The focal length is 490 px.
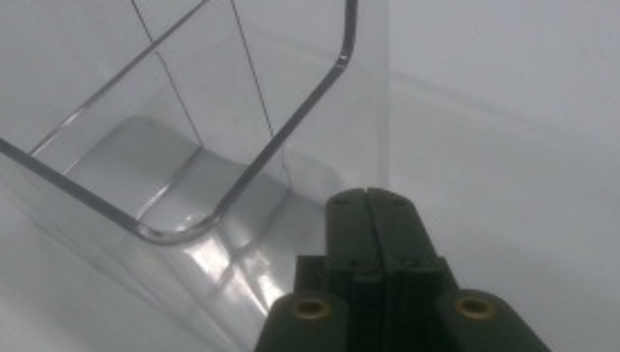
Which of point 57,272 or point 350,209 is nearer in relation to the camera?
point 350,209

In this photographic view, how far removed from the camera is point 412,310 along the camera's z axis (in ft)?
0.249

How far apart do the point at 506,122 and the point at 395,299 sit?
0.129m

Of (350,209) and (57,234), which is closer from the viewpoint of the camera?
(350,209)

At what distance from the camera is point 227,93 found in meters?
0.215

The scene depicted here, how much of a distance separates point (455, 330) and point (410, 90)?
148mm

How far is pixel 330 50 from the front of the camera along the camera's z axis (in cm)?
22.2

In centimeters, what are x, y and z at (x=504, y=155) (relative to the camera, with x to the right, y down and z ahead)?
(7.0, -0.7, 17.4)

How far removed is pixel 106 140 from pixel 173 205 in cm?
5.1

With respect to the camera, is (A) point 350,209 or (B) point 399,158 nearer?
(A) point 350,209

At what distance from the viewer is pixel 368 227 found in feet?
0.300

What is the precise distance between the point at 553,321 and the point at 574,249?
25 mm

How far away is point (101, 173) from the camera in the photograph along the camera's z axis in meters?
0.197

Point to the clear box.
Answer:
(151, 128)

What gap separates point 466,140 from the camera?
180 mm

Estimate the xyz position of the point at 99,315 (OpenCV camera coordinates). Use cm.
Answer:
(-6.9, 4.6, 15.9)

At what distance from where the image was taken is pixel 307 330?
0.064 m

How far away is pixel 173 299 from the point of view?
0.519 ft
